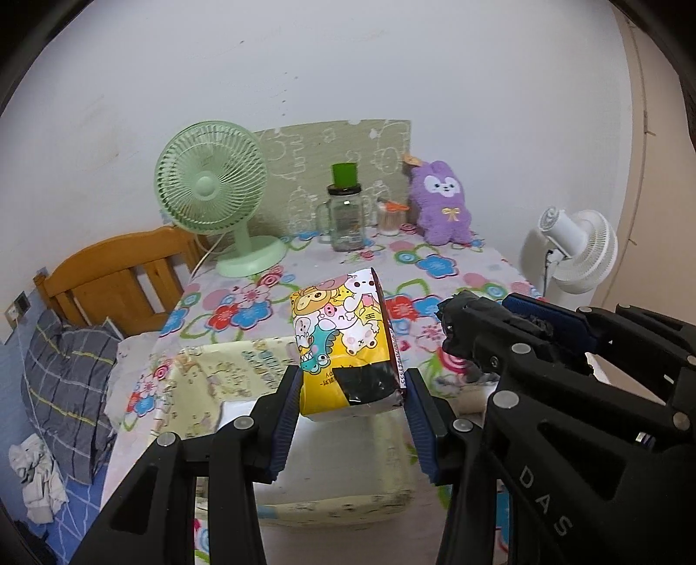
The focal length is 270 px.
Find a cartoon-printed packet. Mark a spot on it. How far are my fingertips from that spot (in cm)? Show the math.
Where the fingertips would meet: pixel (350, 374), depth ~ 13.1 cm
Cartoon-printed packet: pixel (349, 356), depth ~ 11.8 cm
Ahead = object depth - fingertip depth = 11.8 - 13.1 = -1.3 cm
Right of the fingertips ~ 0.0 cm
Down from the fingertips ~ -1.2 cm
Distance = sqrt(ahead**2 + right**2 + down**2) = sqrt((-1.3)**2 + 0.0**2 + (-1.2)**2) = 1.8 cm
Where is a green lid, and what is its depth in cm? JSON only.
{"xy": [344, 171], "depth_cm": 48.6}
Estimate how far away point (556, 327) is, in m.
0.095
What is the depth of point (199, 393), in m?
0.232
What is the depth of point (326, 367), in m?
0.116
